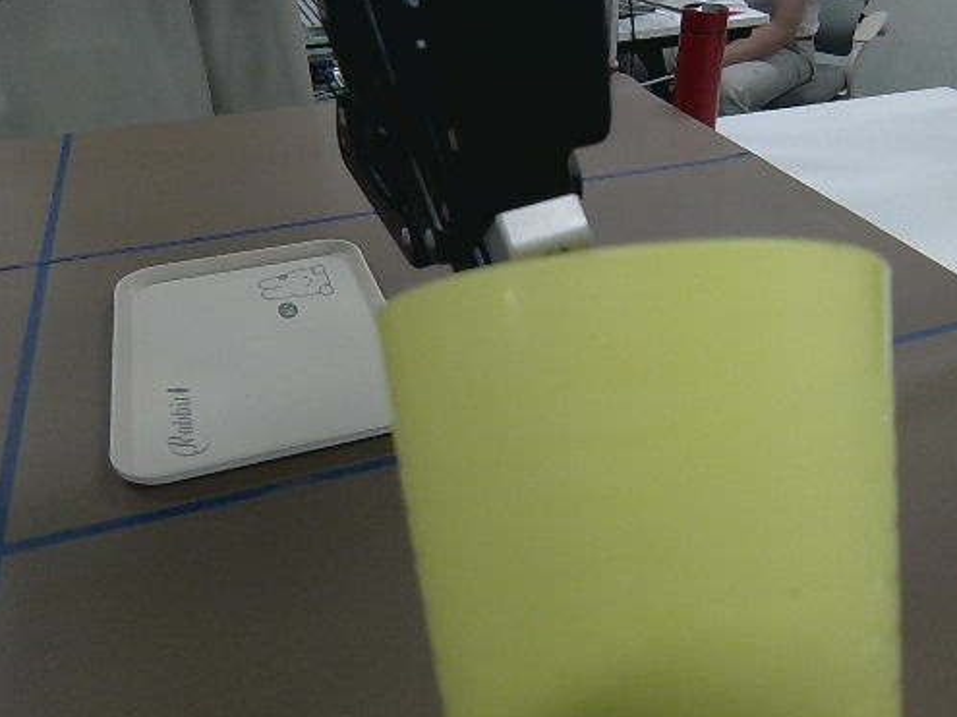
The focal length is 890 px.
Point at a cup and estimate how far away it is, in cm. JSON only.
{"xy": [644, 431], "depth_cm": 13.6}
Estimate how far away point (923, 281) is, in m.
0.81
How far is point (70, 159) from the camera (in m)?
1.12
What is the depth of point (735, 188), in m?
1.00
